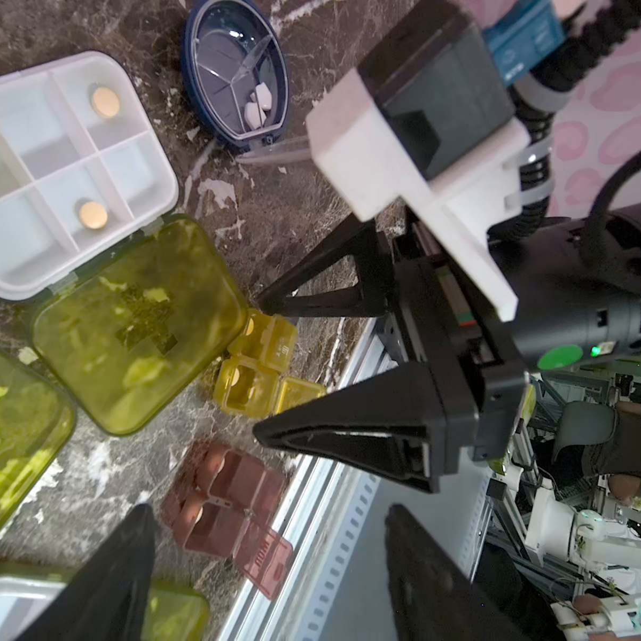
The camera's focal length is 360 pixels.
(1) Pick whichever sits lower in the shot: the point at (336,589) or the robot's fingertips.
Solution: In the shot, the point at (336,589) appears lower than the robot's fingertips.
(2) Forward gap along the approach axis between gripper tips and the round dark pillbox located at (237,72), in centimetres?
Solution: Estimated 19.1 cm.
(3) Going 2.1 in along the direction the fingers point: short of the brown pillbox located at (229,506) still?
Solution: yes
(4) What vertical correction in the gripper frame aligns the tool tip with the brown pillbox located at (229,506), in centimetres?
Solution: You'd move 10.3 cm down.
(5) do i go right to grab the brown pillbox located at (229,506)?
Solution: no
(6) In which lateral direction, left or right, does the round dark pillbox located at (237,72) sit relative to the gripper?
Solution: Easy: left.
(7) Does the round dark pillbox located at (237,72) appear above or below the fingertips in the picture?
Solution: In the picture, the round dark pillbox located at (237,72) is above the fingertips.
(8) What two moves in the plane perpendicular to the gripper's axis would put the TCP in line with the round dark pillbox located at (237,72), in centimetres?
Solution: Move 1.8 cm left and 11.4 cm up.
